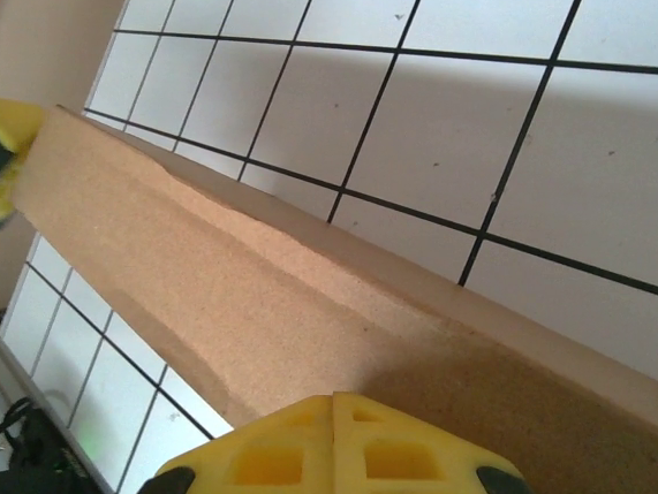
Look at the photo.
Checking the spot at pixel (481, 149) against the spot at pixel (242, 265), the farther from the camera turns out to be the spot at pixel (481, 149).
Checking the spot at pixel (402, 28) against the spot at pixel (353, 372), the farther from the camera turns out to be the spot at pixel (402, 28).
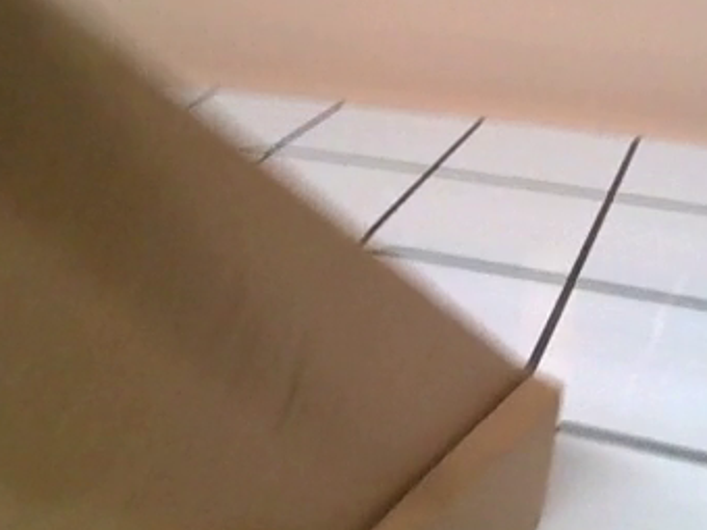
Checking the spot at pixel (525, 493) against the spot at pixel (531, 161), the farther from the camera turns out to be the spot at pixel (531, 161).
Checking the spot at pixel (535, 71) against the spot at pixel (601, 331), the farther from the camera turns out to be the spot at pixel (535, 71).
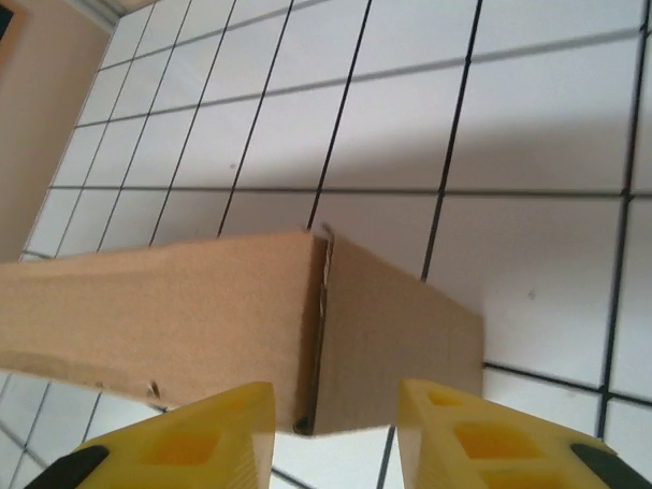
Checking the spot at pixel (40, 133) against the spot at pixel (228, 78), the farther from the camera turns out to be the spot at pixel (40, 133).
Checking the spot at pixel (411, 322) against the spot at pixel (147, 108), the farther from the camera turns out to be the spot at pixel (147, 108).
